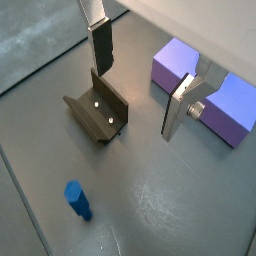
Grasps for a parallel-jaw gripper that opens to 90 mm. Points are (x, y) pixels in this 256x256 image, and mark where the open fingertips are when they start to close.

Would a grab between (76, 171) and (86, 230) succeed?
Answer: Yes

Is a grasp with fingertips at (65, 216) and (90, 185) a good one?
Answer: Yes

